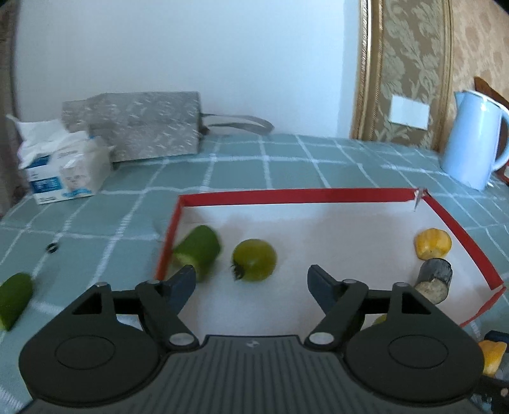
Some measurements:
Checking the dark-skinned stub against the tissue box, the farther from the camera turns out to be the tissue box.
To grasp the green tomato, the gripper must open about 0.034m.
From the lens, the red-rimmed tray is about 0.259m away.
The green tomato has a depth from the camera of 0.174m.
